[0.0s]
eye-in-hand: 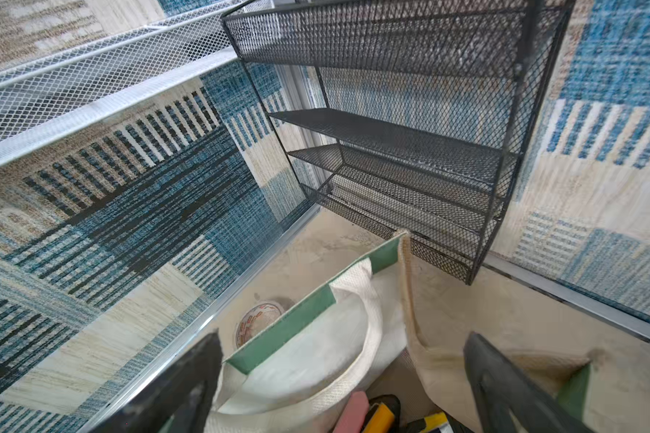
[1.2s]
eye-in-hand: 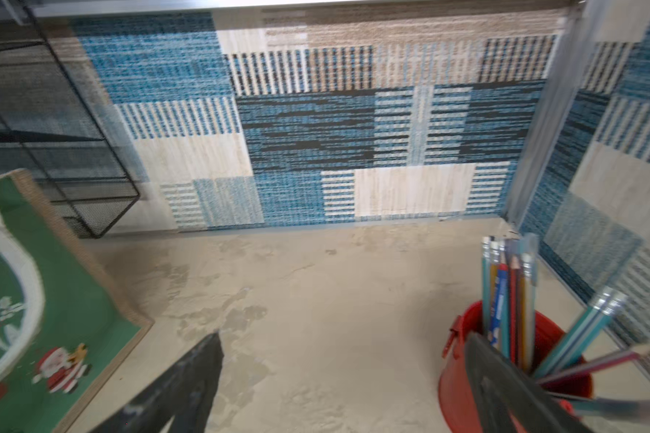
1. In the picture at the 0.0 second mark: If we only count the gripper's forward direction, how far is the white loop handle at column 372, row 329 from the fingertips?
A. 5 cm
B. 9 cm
B
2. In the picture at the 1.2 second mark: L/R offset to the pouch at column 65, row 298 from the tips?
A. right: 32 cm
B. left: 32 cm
B
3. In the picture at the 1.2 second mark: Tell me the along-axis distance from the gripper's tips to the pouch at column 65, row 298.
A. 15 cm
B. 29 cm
A
